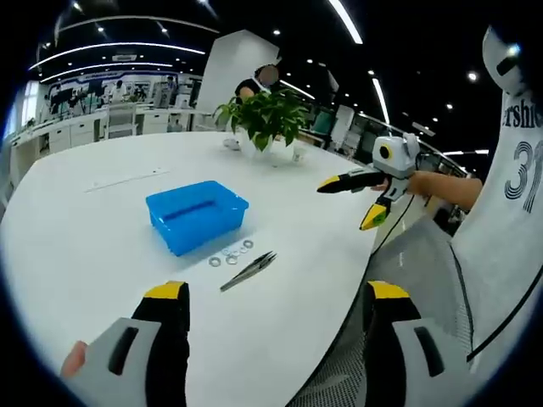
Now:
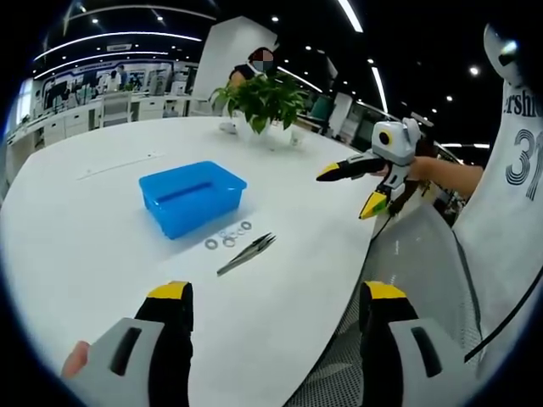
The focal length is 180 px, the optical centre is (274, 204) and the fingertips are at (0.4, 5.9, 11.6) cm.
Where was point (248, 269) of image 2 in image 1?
[250, 285]
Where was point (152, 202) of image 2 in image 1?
[158, 219]
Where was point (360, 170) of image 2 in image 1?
[360, 184]
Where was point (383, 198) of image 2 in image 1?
[383, 210]
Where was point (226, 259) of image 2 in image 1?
[229, 276]
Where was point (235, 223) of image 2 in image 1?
[238, 242]
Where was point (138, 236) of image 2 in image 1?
[145, 252]
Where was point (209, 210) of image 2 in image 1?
[213, 229]
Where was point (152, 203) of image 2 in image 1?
[158, 220]
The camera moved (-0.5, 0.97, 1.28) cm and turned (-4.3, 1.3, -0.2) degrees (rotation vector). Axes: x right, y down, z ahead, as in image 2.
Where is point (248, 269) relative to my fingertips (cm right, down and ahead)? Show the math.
Same point in image 1: (250, 285)
Lens distortion: small
Corrected for the turn = (250, 285) rotated by (4.3, -1.3, 0.2) degrees = (246, 269)
Shift in x = 246 - 248 = -2 px, too small to triangulate
Estimated depth ≈ 23.5 cm
Right of the camera ≈ -3.5 cm
Down from the camera ≈ 9.0 cm
Offset = (right, down, depth) - fingertips = (-3.5, 9.0, 23.5) - (0.4, 5.9, 11.6) = (-3.9, 3.1, 11.9) cm
Would closing now pinch that exact spot? no
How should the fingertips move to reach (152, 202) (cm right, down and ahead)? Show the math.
Same point in image 1: (158, 219)
Lens distortion: too large to triangulate
Estimated depth ≈ 21.1 cm
Right of the camera ≈ -17.2 cm
Down from the camera ≈ -0.3 cm
Offset = (right, down, depth) - fingertips = (-17.2, -0.3, 21.1) - (0.4, 5.9, 11.6) = (-17.6, -6.2, 9.5) cm
Would closing now pinch that exact spot? no
